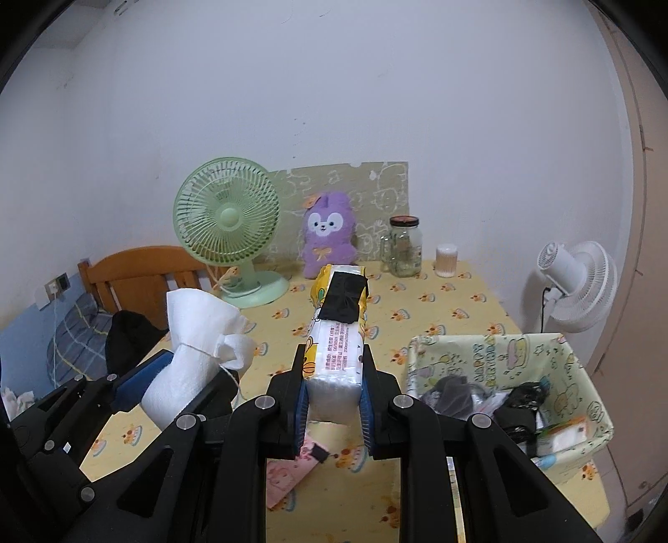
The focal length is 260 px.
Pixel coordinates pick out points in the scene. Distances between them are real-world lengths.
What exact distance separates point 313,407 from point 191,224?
1.483ft

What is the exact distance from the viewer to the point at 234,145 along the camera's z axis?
625 millimetres

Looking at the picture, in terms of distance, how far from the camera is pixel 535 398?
0.647ft

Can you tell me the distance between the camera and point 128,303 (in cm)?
90.8

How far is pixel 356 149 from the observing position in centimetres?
61.1

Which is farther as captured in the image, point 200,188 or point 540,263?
point 540,263

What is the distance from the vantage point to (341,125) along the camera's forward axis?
1.915 feet

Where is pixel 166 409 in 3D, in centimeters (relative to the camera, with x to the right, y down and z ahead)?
(-8.5, 6.2, 10.1)

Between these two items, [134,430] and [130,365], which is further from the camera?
[130,365]

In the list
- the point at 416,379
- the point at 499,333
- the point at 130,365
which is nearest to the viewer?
the point at 416,379

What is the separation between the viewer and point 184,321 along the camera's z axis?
4.77 inches

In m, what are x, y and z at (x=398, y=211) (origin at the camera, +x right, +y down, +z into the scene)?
(0.184, -0.212, 0.675)

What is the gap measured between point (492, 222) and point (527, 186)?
0.180 meters

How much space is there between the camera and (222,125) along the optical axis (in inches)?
23.52

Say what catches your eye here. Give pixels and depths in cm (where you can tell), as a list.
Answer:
- pink packet (288,472): 21.2 cm
- fabric basket (585,418)
- purple plush (330,234): 62.0 cm
- tissue pack (336,338): 10.5 cm

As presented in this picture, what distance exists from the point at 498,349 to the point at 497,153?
0.625 metres

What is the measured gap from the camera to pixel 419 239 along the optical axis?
0.589 meters

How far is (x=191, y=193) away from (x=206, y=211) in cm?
4.8
